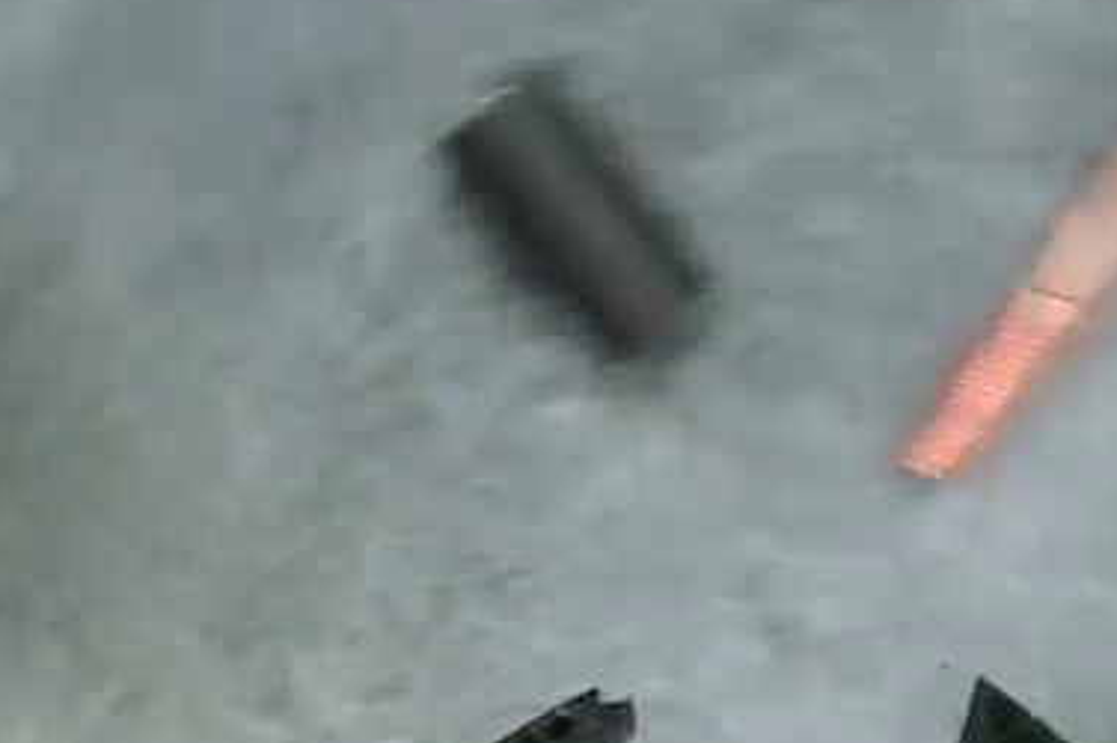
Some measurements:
Operator: What's your best estimate of how long the sleeve seen at (574, 215) is? Tell me briefly.
Robot: close to 1.5 inches
Operator: How wide is the sleeve seen at (574, 215), so I know how far to open the claw? Tell me briefly.
Robot: Looks like 0.8 inches.
Operator: Report the depth value at the bolt seen at (1103, 218). Tell me briefly.
Robot: Looks like 6.8 inches.
